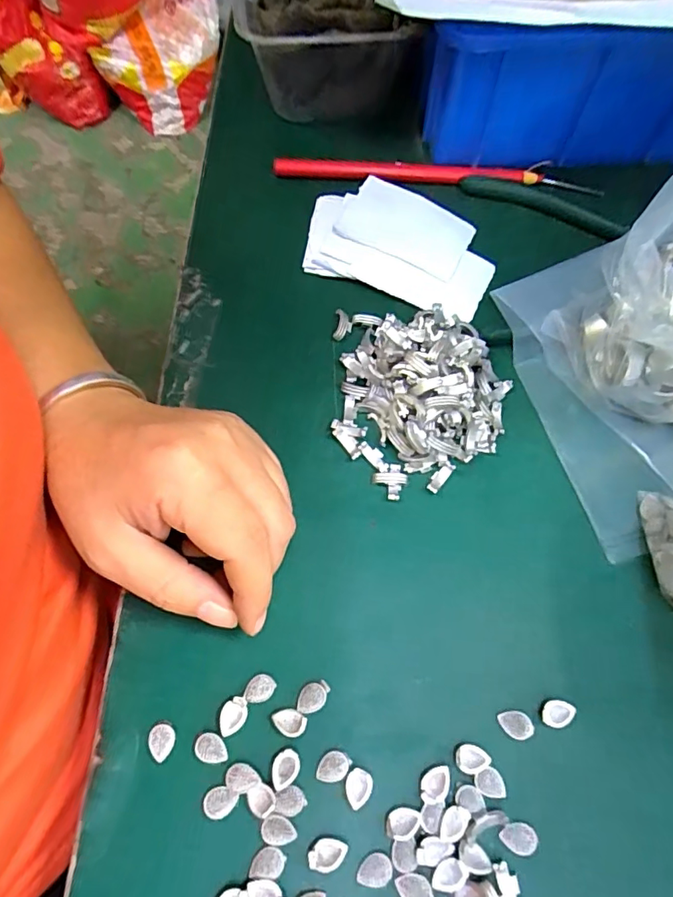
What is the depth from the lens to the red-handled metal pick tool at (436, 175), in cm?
32.1
